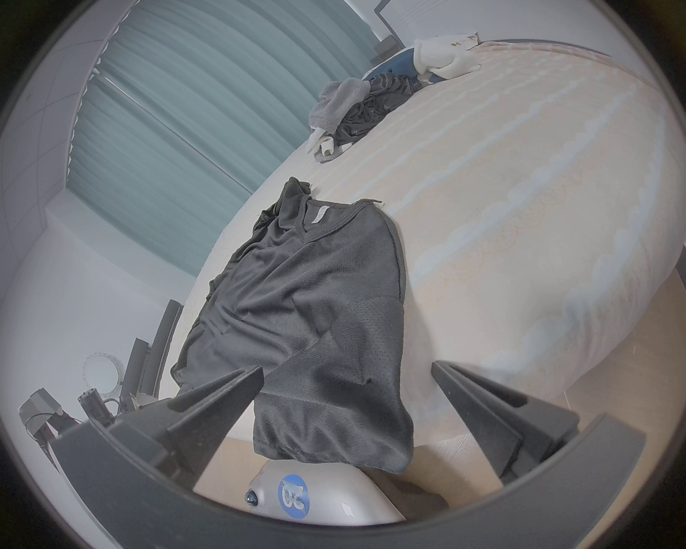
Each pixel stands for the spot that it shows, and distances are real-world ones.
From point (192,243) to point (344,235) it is 252.2 cm.
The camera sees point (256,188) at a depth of 157.9 cm.
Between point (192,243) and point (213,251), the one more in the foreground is point (213,251).
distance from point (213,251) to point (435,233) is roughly 136.7 cm
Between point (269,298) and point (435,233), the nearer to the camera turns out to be point (435,233).
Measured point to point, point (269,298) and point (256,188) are 178.8 cm apart.
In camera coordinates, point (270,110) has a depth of 110.7 cm.
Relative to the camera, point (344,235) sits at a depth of 17.9 cm.
